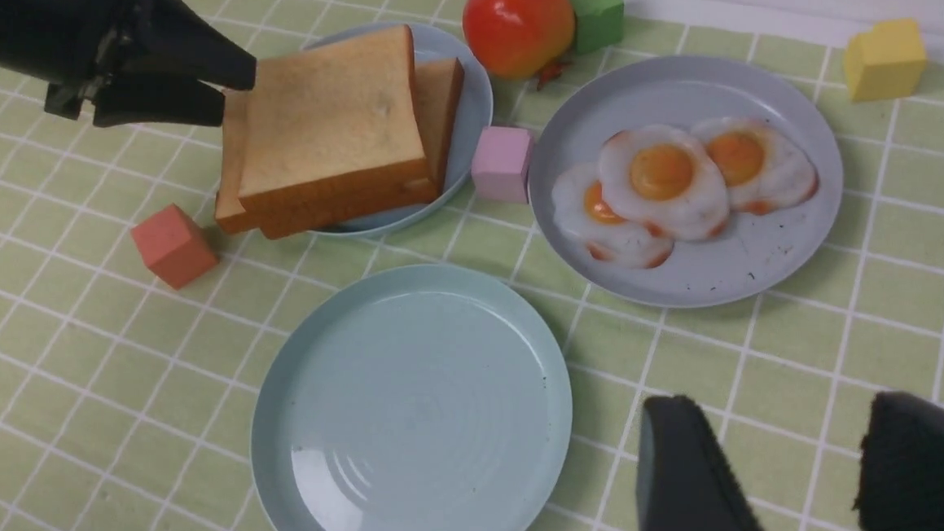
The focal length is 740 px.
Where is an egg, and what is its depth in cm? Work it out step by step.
Pixel: (764, 164)
Opposite edges: (724, 177), (790, 140)
Span in pixels = sqrt((790 - 724)^2 + (177 - 140)^2) = 76 px
Physical span: about 4.8 cm
Distance = focal length * physical span / span in pixels = 740 * 4.8 / 76 = 46.7 cm
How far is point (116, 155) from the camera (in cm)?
58.3
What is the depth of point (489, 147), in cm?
47.4
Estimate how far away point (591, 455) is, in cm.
40.6
